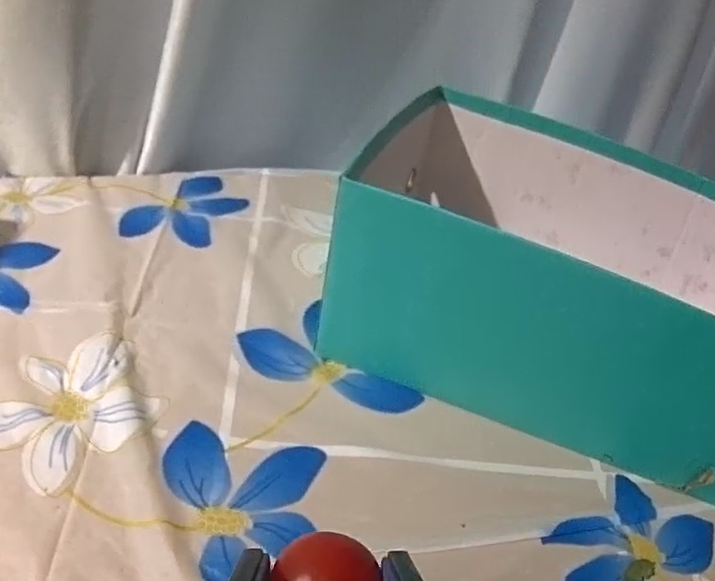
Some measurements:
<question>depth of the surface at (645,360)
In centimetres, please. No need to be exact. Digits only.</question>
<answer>31</answer>
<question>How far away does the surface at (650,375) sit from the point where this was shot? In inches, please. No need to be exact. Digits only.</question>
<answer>13</answer>
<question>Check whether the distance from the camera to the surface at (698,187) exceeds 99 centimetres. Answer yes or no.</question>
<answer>No.</answer>
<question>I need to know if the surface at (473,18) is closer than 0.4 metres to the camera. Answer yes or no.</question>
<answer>No.</answer>
